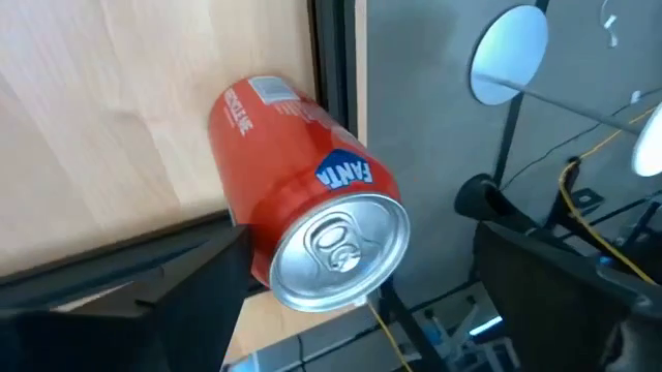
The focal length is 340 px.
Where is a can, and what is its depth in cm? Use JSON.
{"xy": [311, 190], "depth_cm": 11.2}
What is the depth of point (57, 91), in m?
0.17
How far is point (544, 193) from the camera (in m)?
2.34
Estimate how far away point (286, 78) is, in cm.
21.3
